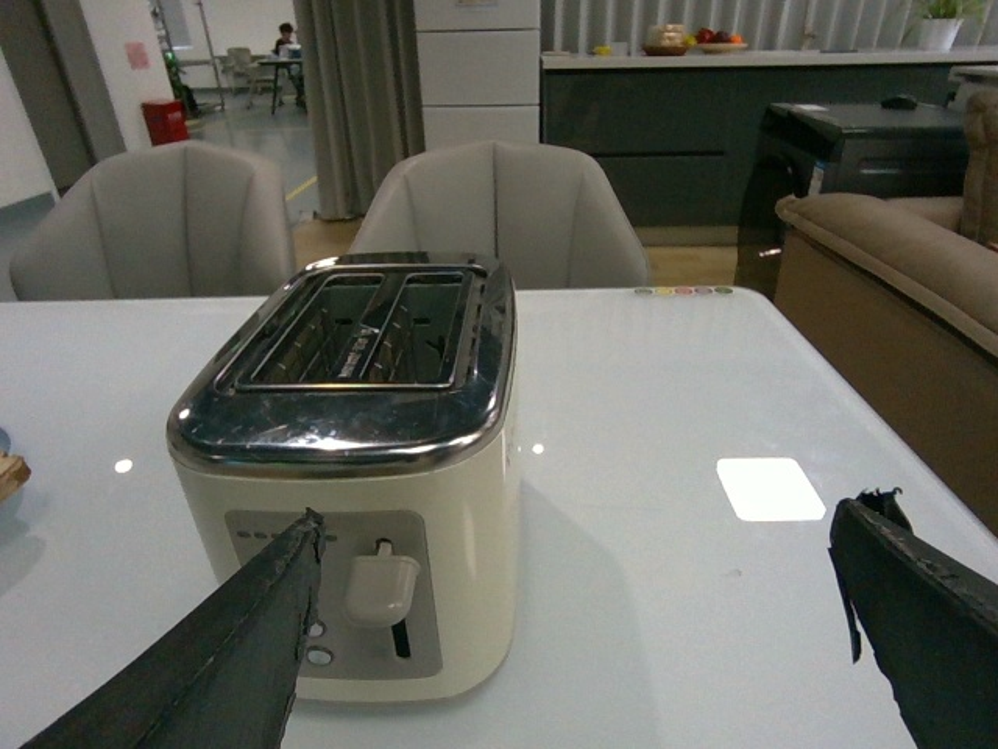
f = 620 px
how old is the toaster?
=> I can't tell the toaster's age from the photo.
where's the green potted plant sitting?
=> on the counter at the back
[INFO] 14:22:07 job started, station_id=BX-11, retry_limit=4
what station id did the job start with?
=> The station id is BX-11.
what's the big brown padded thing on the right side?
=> It's a brown sofa or armchair.
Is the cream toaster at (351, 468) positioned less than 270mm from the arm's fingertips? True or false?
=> true
